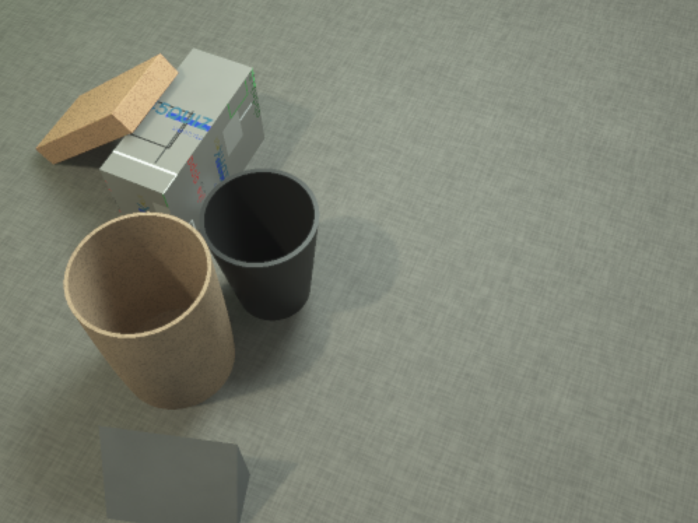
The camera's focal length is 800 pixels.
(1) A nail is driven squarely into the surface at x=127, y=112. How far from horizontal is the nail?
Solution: 41 deg
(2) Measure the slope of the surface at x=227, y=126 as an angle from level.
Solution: 90 deg
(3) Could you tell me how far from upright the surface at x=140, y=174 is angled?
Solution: 90 deg
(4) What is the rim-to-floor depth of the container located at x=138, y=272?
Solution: 11.5cm
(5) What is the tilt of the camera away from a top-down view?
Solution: 31 deg
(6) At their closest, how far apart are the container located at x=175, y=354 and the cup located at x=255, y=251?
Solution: 0.4cm
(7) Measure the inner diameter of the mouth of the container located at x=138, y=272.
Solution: 8.1cm
